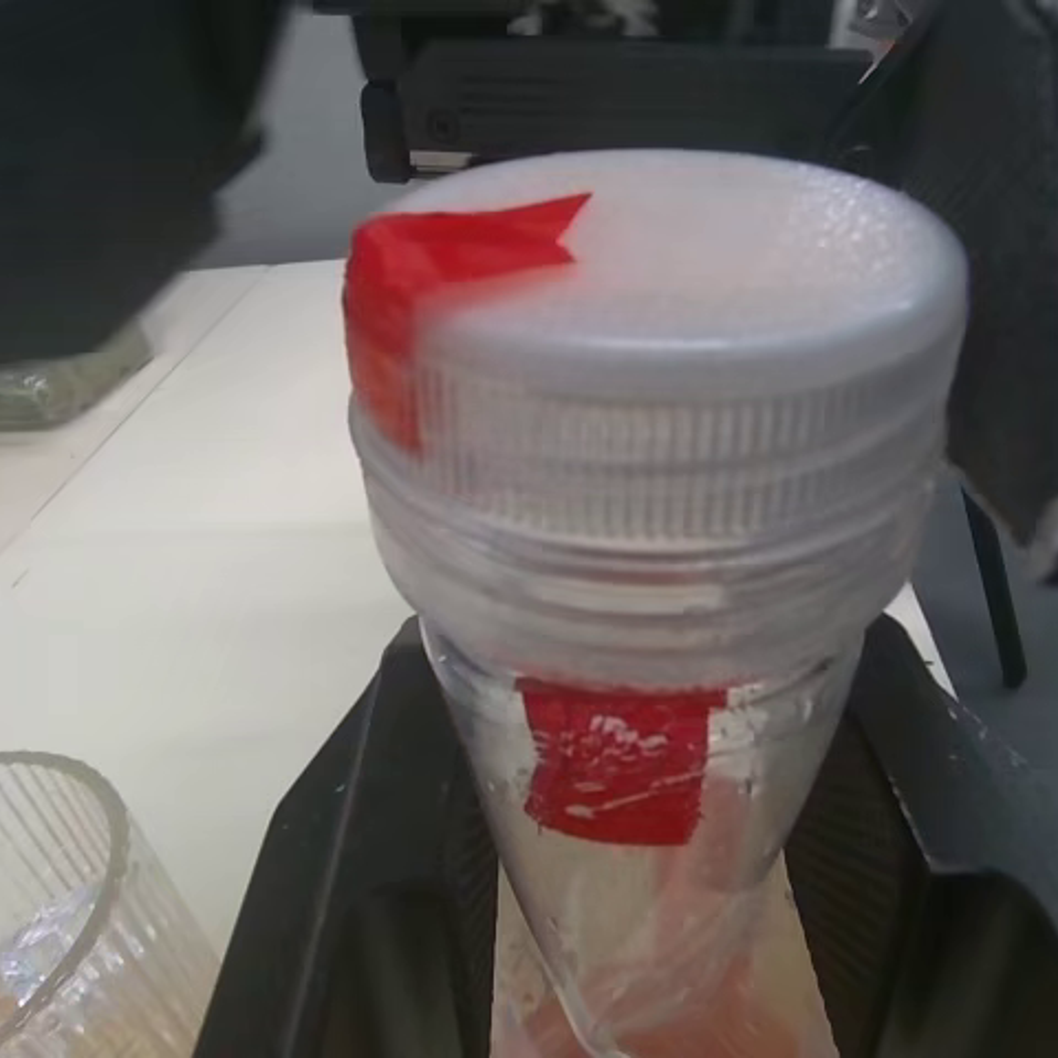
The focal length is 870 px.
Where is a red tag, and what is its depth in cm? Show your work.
Pixel: (622, 754)
Endpoints: (538, 760), (703, 769)
Span in the image = √((703 - 538)² + (769 - 760)²) = 165 px
Physical span ≈ 1.1 cm
Distance from the camera = focal length · physical span / span in the image = 870 · 1.1 / 165 = 5.8 cm
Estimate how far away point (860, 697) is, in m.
0.064
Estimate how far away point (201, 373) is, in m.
0.535
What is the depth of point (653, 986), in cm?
7.1
